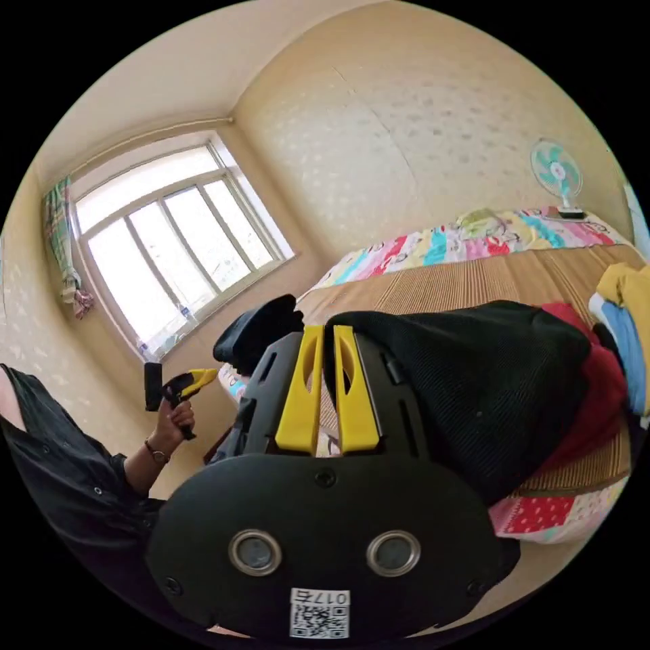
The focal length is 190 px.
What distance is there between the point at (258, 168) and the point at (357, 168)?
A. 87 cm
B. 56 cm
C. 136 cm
C
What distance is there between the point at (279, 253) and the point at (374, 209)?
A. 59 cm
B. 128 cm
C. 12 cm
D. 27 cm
B
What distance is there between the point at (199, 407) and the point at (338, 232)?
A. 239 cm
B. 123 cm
A
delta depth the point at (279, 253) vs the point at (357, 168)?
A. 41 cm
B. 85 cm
B
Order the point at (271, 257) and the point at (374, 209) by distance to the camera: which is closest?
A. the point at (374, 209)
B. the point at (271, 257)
A
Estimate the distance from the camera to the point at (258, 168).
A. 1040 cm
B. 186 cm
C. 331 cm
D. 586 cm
B
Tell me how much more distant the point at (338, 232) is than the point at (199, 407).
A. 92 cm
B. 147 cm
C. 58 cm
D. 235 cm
C
